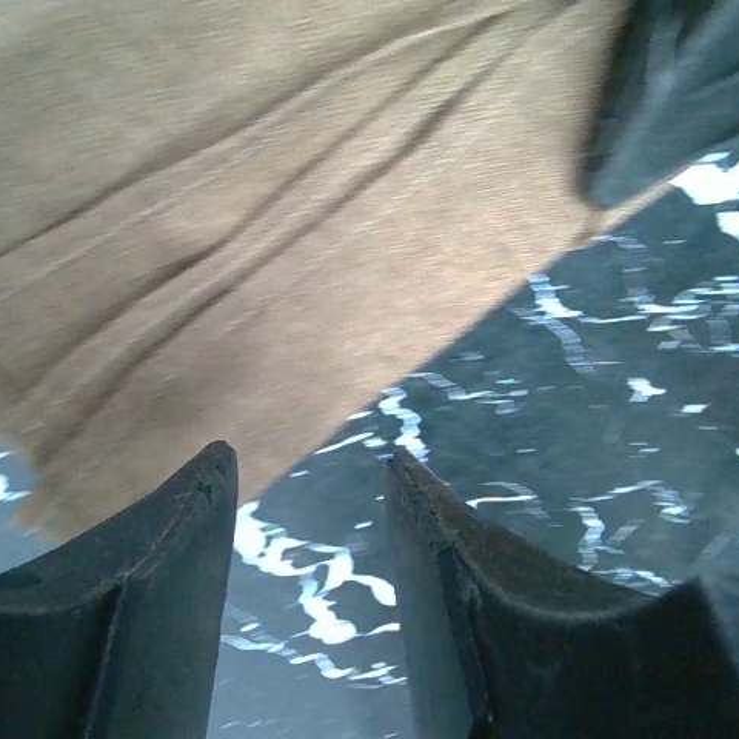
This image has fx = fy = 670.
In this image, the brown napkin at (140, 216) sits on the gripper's left.
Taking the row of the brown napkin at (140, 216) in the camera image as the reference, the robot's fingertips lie below it.
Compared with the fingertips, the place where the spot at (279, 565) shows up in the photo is lower.
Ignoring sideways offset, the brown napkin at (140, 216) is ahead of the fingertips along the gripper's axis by 5 cm.
